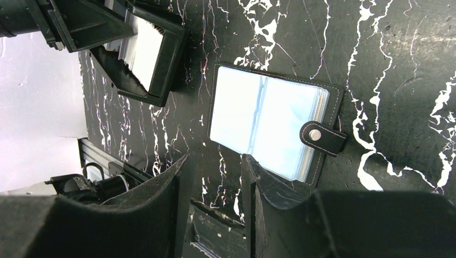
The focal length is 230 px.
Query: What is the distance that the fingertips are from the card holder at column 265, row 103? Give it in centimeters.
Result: 11.8
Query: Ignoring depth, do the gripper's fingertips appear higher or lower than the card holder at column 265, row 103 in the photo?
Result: lower
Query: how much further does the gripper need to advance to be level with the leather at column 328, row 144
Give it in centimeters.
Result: 3.7
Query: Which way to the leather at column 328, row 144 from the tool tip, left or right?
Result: right
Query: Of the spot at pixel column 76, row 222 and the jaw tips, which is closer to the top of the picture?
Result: the jaw tips
